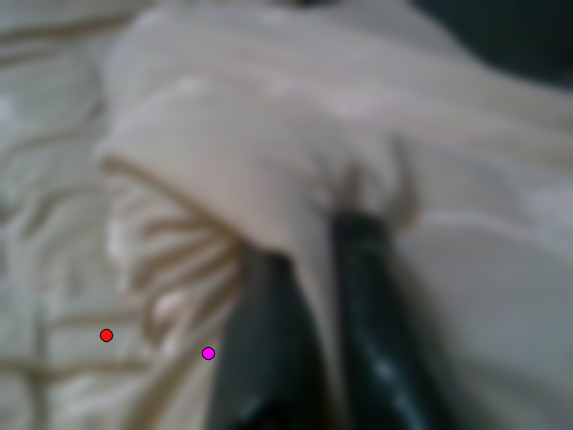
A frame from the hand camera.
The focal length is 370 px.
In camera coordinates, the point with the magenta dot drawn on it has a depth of 8.4 centimetres.
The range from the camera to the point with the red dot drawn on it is 28.9 centimetres.
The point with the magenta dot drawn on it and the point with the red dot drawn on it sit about 25.2 centimetres from each other.
